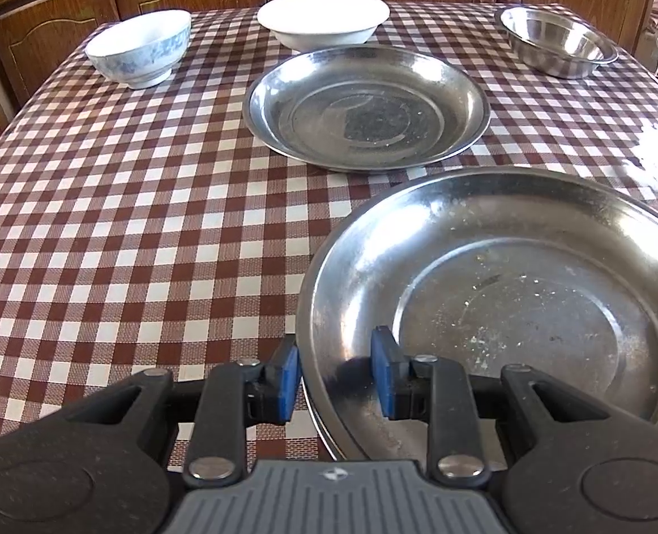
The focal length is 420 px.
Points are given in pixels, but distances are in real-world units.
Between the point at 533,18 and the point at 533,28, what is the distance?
18 mm

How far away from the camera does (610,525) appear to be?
4.2cm

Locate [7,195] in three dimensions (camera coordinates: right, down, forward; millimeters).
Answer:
(-319, -66, 324)

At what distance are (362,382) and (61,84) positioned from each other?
564 mm

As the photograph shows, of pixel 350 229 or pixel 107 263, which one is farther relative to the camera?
pixel 107 263

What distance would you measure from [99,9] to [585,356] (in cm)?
98.6

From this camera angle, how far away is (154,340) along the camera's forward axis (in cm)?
24.2

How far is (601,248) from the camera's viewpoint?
20.0 cm

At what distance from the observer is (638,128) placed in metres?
0.366

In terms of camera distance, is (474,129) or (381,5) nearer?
(474,129)

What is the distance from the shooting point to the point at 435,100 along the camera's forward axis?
0.380m

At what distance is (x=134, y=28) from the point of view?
43.2cm

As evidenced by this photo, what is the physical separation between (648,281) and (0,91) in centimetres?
128.2

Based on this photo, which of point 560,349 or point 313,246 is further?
point 313,246

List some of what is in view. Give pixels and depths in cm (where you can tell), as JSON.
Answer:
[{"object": "blue-patterned bowl", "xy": [136, 47]}, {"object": "large steel plate", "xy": [527, 312], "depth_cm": 18.5}, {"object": "smaller steel plate", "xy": [366, 117], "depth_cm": 36.9}, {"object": "white bowl", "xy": [323, 18], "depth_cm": 46.7}, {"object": "checkered table", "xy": [113, 198], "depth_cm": 32.1}, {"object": "steel bowl", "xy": [558, 41], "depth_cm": 46.3}]

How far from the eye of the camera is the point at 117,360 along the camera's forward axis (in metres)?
0.233

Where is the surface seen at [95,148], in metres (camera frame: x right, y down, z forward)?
(-0.238, -0.117, 0.368)

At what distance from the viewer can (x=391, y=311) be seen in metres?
0.192
